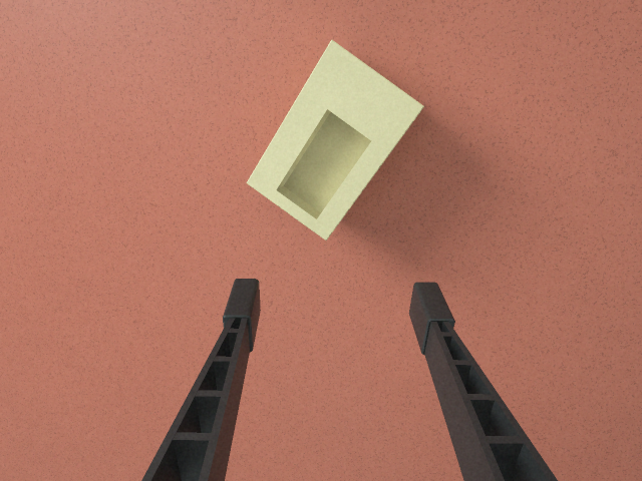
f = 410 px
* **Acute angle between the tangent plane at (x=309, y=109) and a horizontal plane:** 0 deg
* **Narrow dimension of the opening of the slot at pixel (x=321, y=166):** 1.2 inches
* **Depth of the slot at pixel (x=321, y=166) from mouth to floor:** 0.6 inches
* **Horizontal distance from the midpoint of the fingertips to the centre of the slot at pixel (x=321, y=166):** 1.8 inches
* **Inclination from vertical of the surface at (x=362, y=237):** 90 deg
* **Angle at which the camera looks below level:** 69 deg
